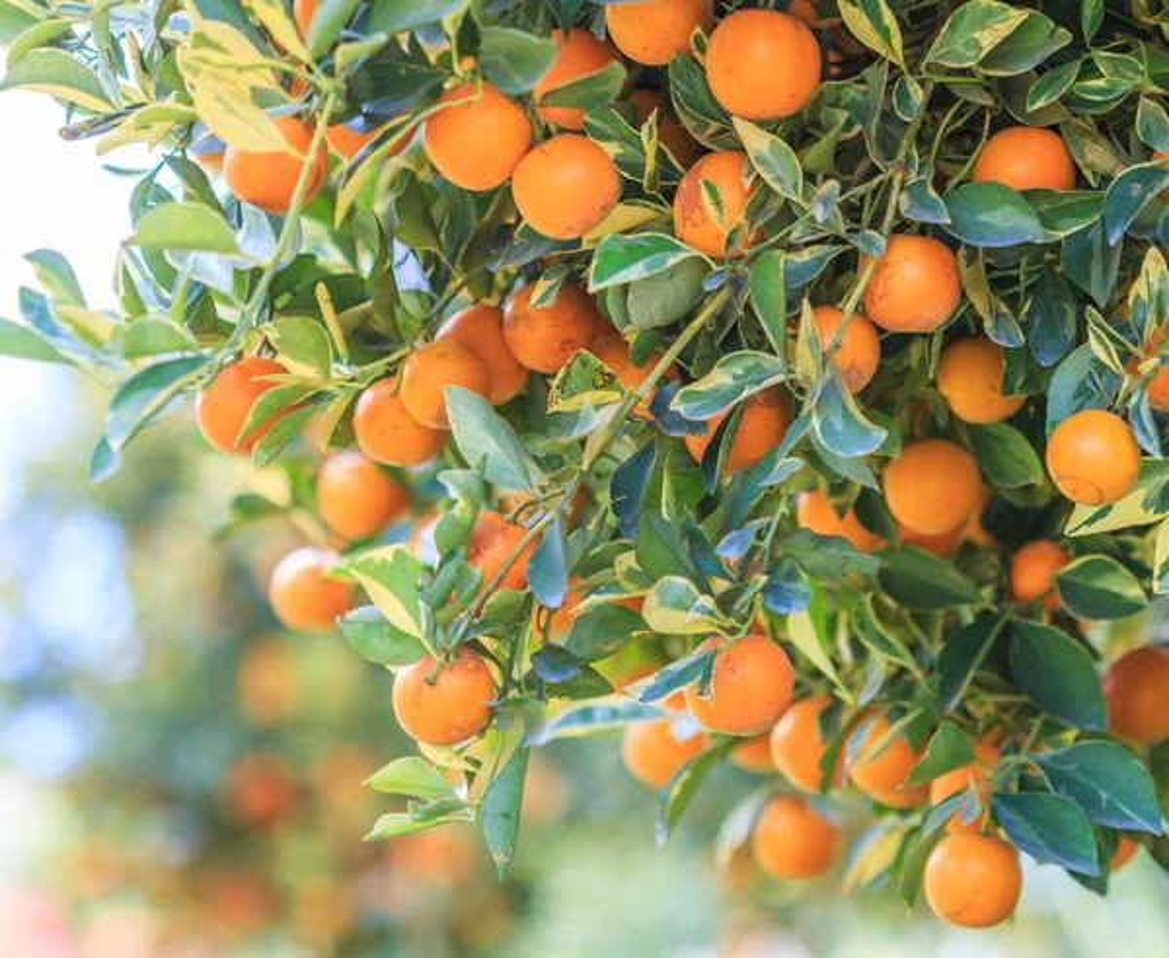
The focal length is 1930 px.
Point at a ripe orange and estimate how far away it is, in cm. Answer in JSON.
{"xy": [762, 65], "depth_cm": 72.6}
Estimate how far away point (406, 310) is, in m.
0.861
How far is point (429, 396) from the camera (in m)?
0.820
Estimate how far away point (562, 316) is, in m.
0.824
